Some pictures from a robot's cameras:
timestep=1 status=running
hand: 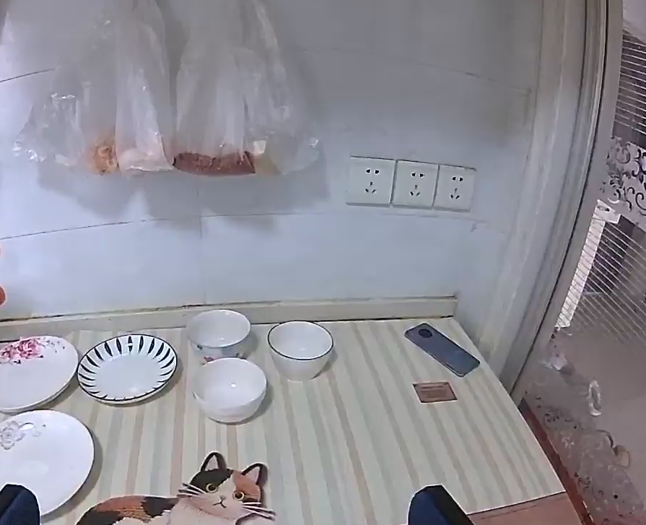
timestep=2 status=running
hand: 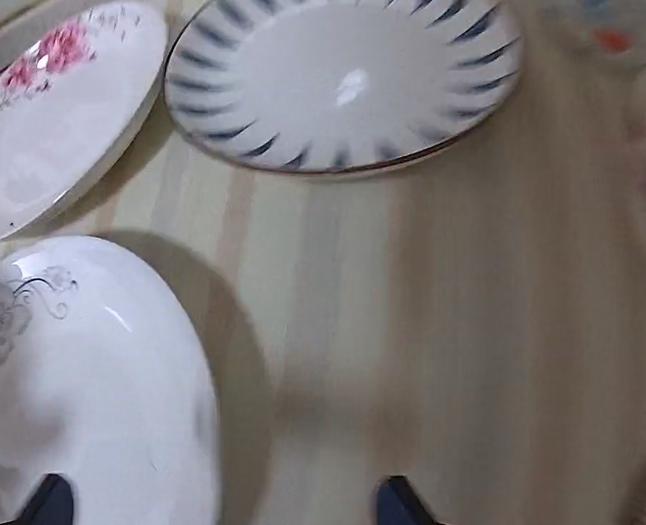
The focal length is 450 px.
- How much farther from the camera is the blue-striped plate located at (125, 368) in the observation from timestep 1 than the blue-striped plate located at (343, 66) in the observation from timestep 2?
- 49.6 cm
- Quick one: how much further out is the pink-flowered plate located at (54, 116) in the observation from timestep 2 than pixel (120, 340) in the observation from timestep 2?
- 8.2 cm
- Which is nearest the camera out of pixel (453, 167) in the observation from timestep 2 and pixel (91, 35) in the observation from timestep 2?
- Pixel (453, 167) in the observation from timestep 2
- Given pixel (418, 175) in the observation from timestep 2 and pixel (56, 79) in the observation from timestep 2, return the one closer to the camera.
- Pixel (418, 175) in the observation from timestep 2
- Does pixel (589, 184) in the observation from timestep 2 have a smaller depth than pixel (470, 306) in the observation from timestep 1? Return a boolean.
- True
